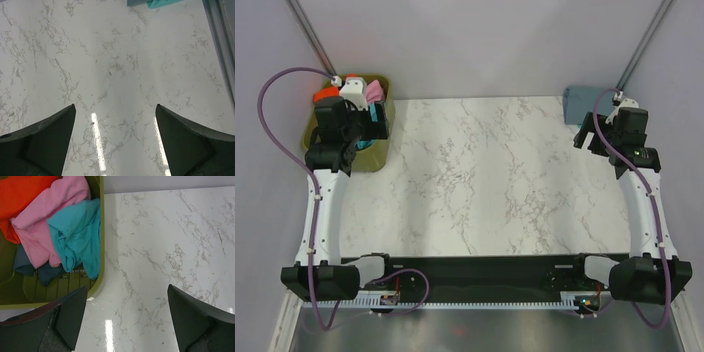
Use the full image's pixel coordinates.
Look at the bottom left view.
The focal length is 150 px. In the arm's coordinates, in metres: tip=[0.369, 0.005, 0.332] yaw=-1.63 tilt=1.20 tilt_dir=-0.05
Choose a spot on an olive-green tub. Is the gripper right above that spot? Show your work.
Olive-green tub: at (101, 234)
Spot straight below the gripper: (129, 310)
Offset right in the picture ≈ -0.056 m
Offset up in the picture ≈ 0.148 m
Picture right, in the arm's axes = (cos(yaw), sin(yaw)) = (cos(-1.63), sin(-1.63)) = (-0.059, -0.998)
Picture up, in the arm's axes = (-sin(yaw), cos(yaw)) = (0.998, -0.059)
Move = offset right * picture right + offset up * picture up = -0.056 * (-0.059, -0.998) + 0.148 * (0.998, -0.059) = (0.151, 0.047) m
Target = tip + move = (0.369, 0.005) + (0.151, 0.047) = (0.520, 0.052) m
Distance to move = sqrt(0.151^2 + 0.047^2) = 0.158 m
Lined up (within 0.02 m)? 0.158 >= 0.02, so no
